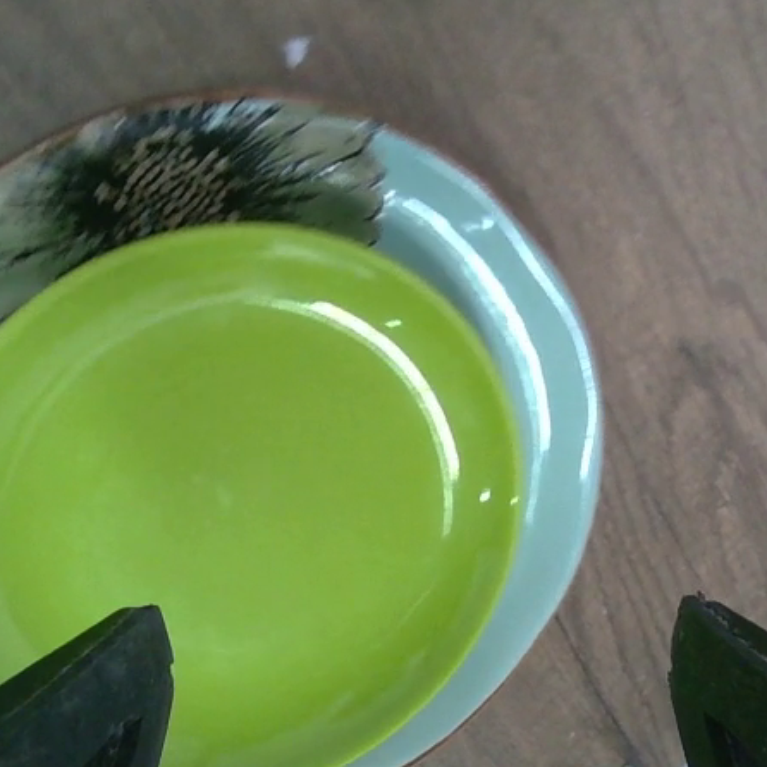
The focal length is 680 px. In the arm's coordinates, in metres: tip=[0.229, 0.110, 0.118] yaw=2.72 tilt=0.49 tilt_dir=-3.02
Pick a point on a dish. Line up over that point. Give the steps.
Dish: at (205, 497)
Where the gripper would land: (270, 467)
Gap right in the picture ≈ -0.017 m
Gap up in the picture ≈ -0.006 m
Picture right, in the arm's axes = (cos(yaw), sin(yaw)) = (cos(2.72), sin(2.72)) = (-0.912, 0.409)
Picture up, in the arm's axes = (-sin(yaw), cos(yaw)) = (-0.409, -0.912)
Move = gap right × picture right + gap up × picture up = -0.017 × (-0.912, 0.409) + (-0.006) × (-0.409, -0.912) = (0.018, -0.001) m
Target = tip + move = (0.229, 0.110) + (0.018, -0.001) = (0.247, 0.109) m
Length of the move = √(0.018² + (-0.001)²) = 0.018 m
Already lined up (within 0.02 m)? 0.018 < 0.02, so yes
